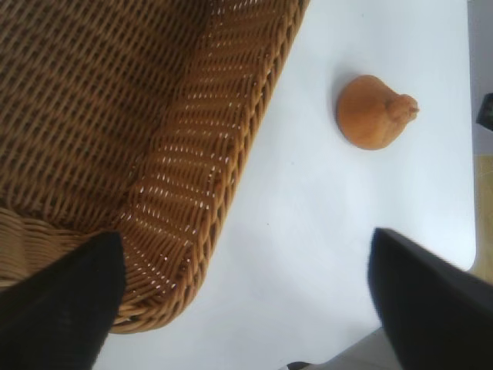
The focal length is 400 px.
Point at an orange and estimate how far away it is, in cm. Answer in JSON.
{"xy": [373, 112], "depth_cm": 42.1}
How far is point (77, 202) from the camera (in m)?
0.26
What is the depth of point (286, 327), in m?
0.41
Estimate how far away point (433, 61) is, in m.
0.57
